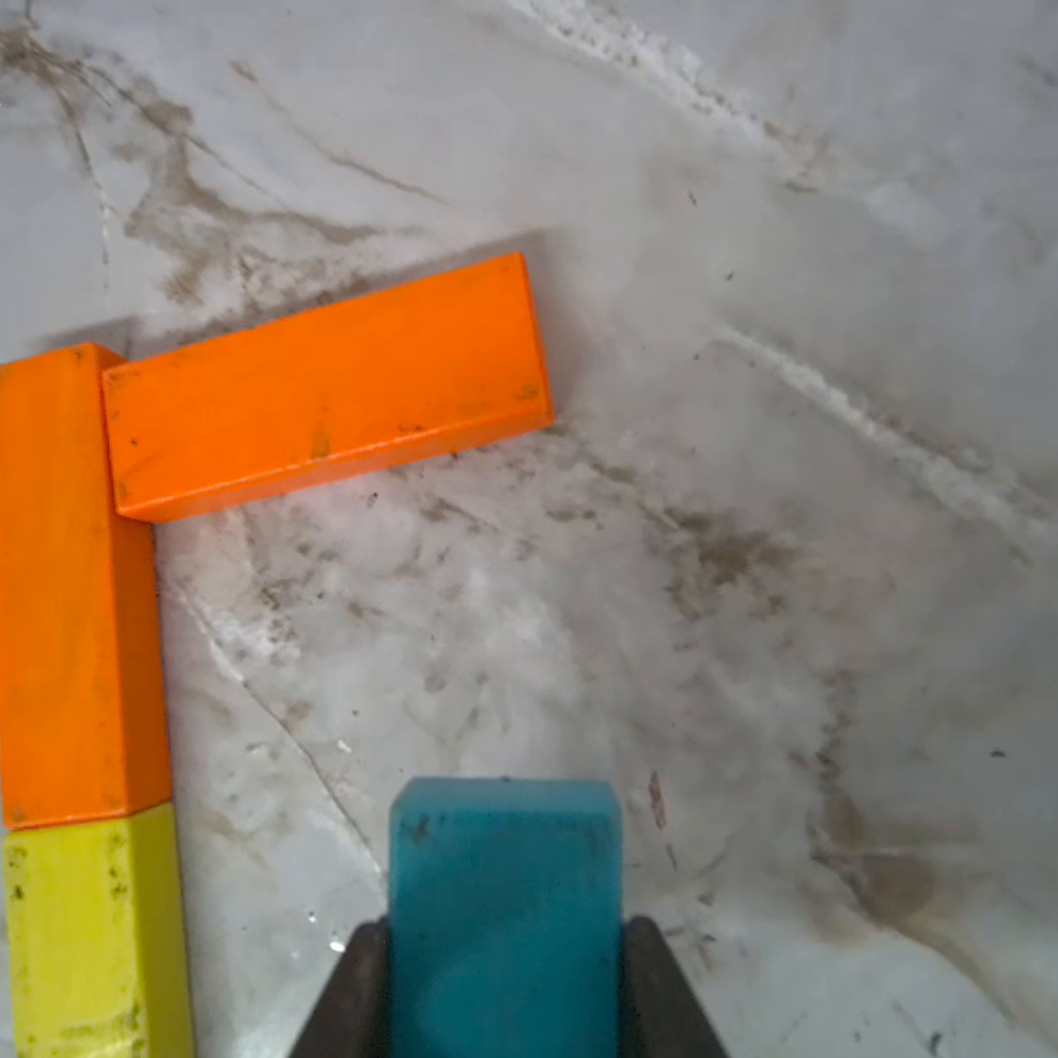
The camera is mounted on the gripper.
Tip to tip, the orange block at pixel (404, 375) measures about 88 millimeters.
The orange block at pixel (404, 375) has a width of 31 millimeters.
